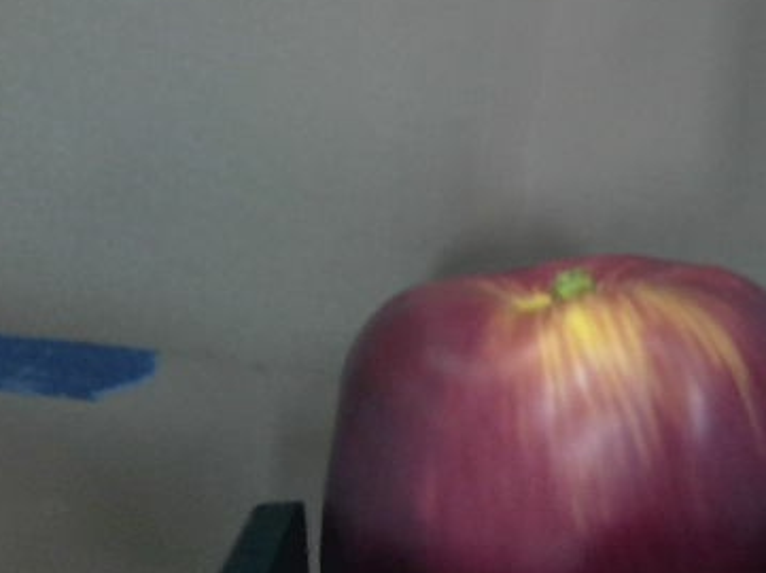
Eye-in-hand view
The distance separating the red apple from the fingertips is 1.6 inches.
